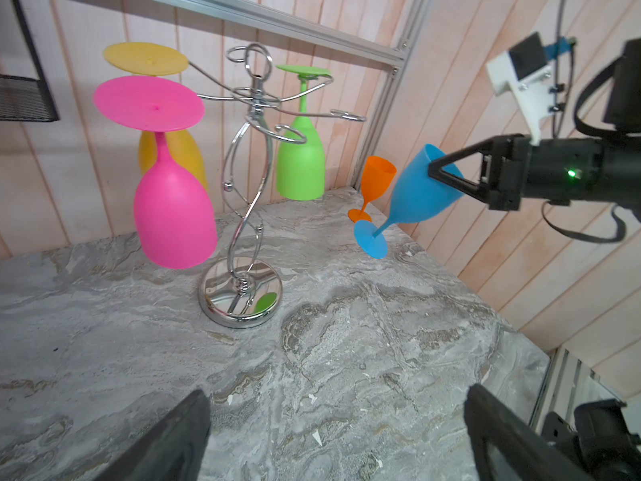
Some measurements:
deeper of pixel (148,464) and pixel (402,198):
pixel (402,198)
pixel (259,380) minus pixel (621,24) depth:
-2.4 in
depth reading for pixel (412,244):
30.6 in
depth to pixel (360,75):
28.9 in
